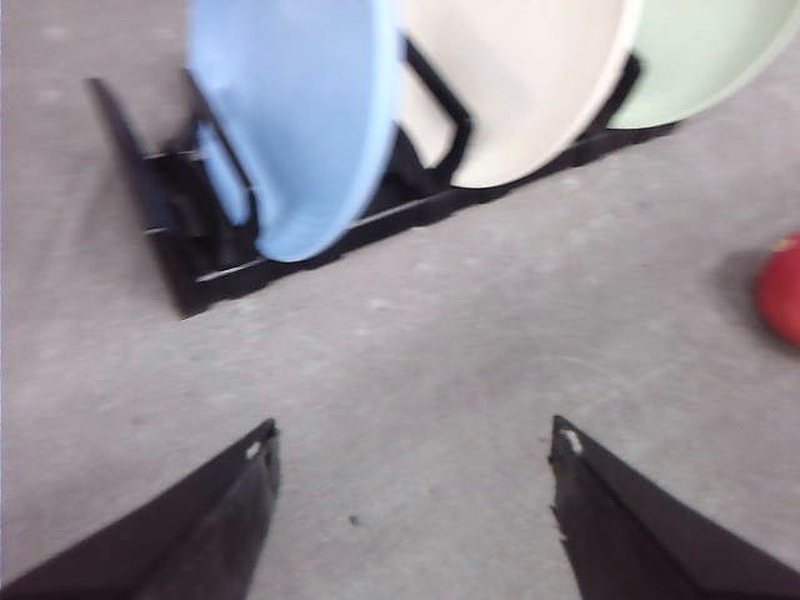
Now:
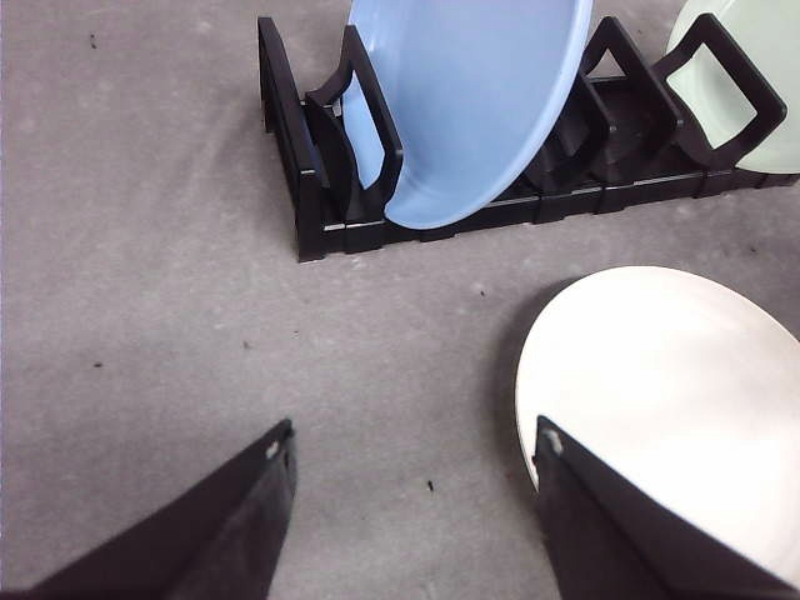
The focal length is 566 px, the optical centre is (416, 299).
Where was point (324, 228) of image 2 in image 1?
[197, 280]
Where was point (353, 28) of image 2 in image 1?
[189, 71]
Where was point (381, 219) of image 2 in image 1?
[256, 258]
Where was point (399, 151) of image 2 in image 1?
[250, 189]
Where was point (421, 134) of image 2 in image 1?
[283, 162]
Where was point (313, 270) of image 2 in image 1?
[198, 325]
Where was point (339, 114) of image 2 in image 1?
[197, 158]
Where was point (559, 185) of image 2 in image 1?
[439, 184]
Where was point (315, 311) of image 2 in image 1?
[207, 368]
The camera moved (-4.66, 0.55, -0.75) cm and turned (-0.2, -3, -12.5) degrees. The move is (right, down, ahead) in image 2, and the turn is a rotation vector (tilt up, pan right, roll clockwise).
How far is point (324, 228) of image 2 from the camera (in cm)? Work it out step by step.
Match in image 1: (197, 280)
Lens distortion: small
Without the rotation = (197, 280) rotated by (0.2, 3, 12.5) degrees = (239, 235)
Shift in x = 239 - 324 = -85 px
Pixels from centre = 239 - 416 = -177 px
Depth = (focal length · move right - pixels from centre · move ahead) / shift = (566 · (-4.66) - (-177) · (-0.75)) / (-85) = (-2637.56 - 132.75) / (-85) = -2770.31 / (-85) = 32.6 cm
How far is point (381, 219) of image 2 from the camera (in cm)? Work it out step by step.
Match in image 1: (256, 258)
Lens distortion: small
Without the rotation = (256, 258) rotated by (0.2, 3, 12.5) degrees = (300, 227)
Shift in x = 300 - 381 = -81 px
Pixels from centre = 300 - 416 = -116 px
Depth = (focal length · move right - pixels from centre · move ahead) / shift = (566 · (-4.66) - (-116) · (-0.75)) / (-81) = (-2637.56 - 87) / (-81) = -2724.56 / (-81) = 33.6 cm
